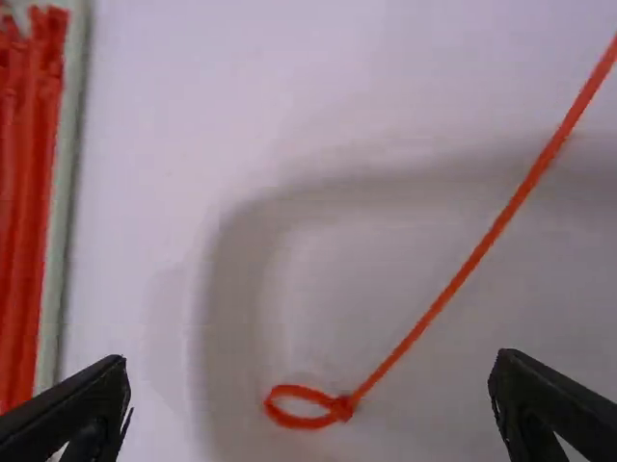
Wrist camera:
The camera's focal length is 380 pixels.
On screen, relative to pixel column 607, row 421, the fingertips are higher.
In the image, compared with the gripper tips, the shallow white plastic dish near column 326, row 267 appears higher.
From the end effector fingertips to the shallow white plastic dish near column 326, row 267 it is 9.2 cm.
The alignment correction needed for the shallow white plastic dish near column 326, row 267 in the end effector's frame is 0.7 cm right and 2.2 cm down.
